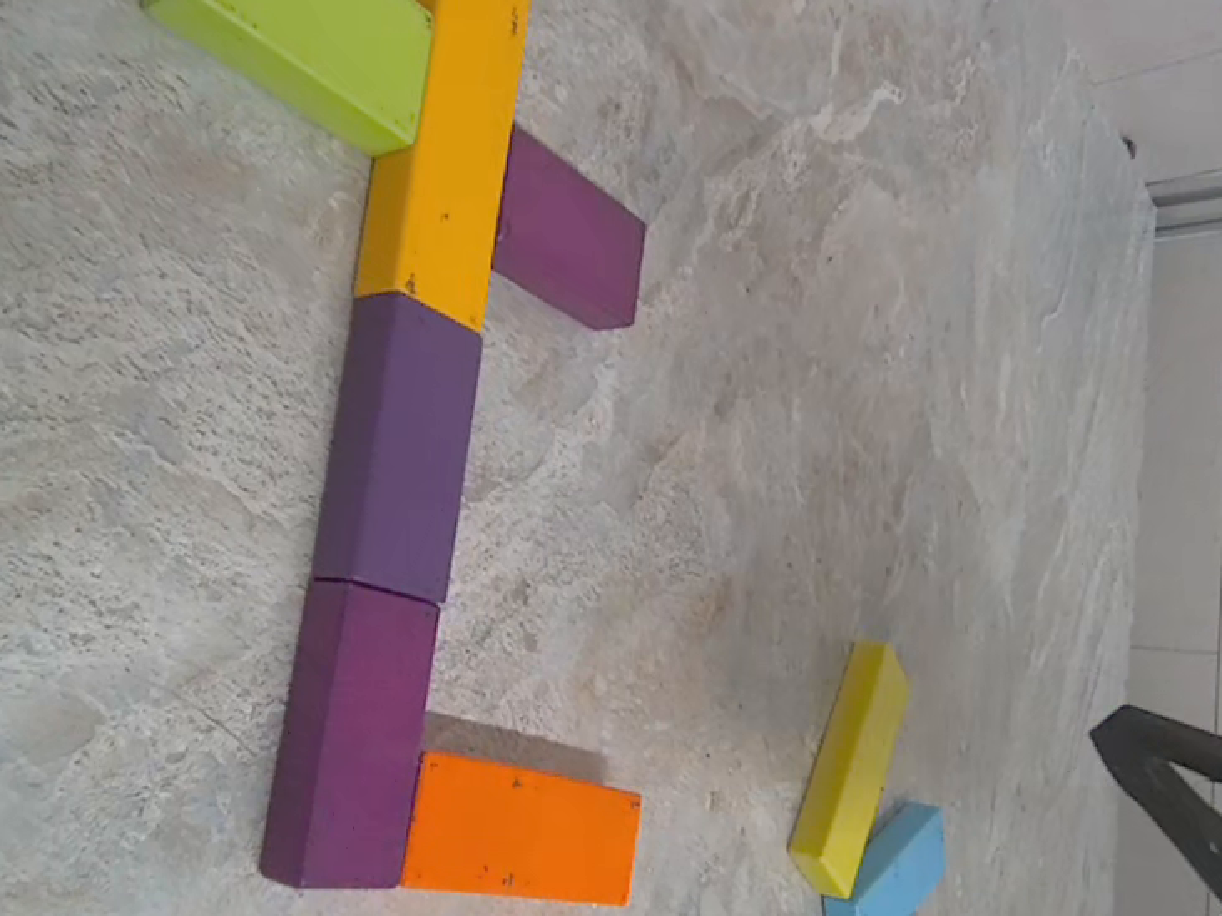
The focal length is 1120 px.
Would you say the darker purple block at (392, 503) is wider than 0.02 m? Reply YES or NO.
YES.

How long is the darker purple block at (392, 503) in actual size?
0.059 m.

